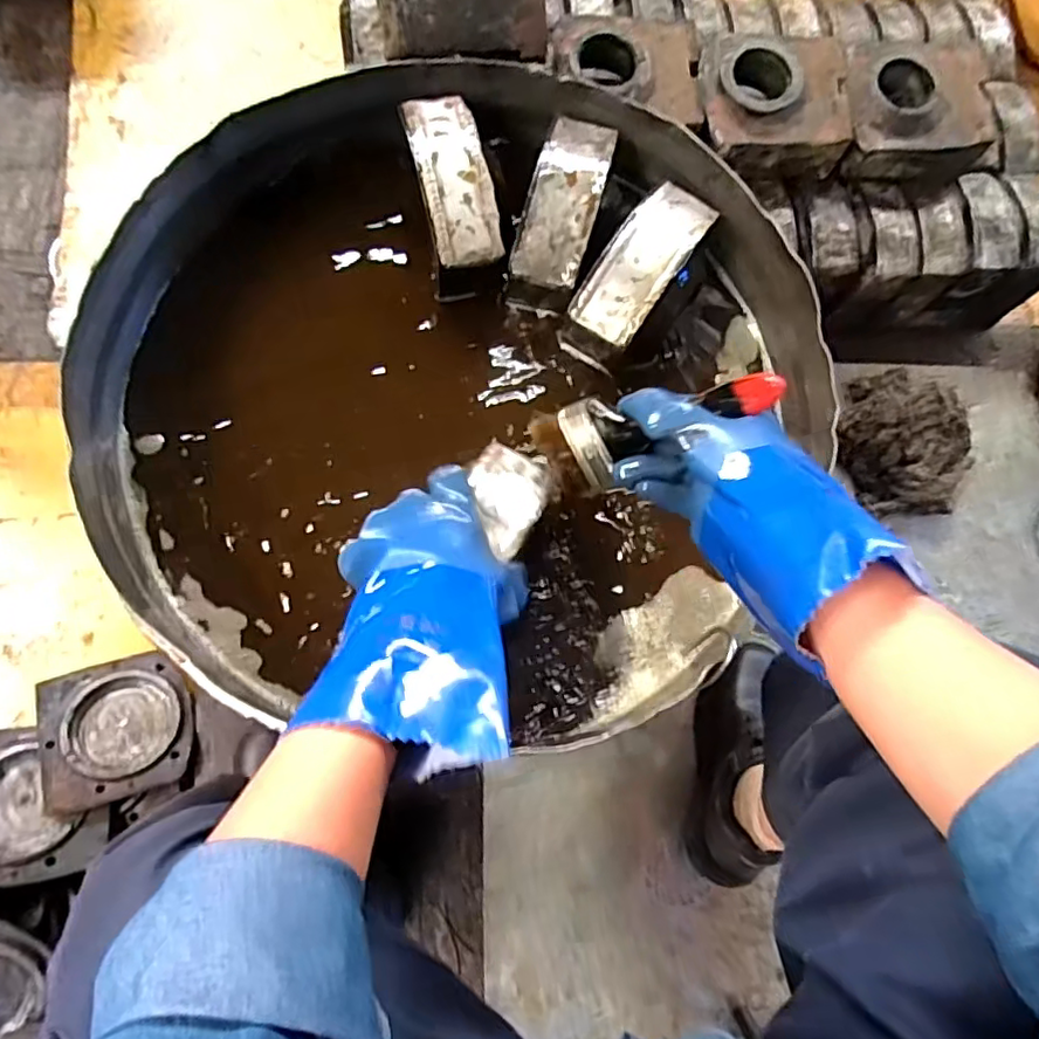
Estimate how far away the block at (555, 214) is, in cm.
57.4
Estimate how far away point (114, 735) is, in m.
0.705
